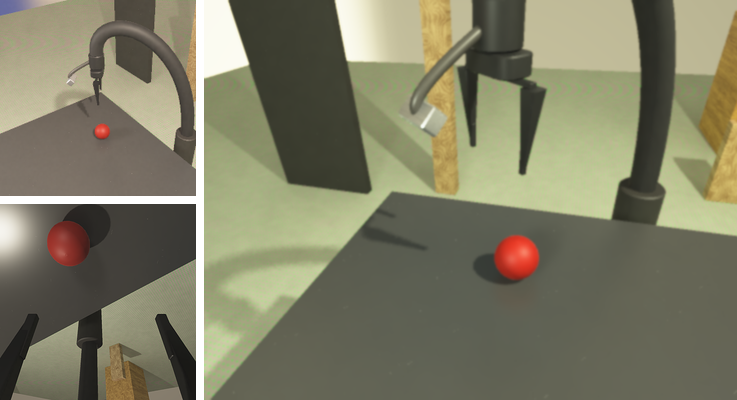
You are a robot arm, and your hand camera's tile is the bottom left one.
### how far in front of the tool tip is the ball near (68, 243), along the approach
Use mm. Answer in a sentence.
The forward distance from the fingertips along the gripper's pointing direction to the ball near (68, 243) is 121 millimetres.

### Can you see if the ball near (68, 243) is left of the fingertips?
Yes

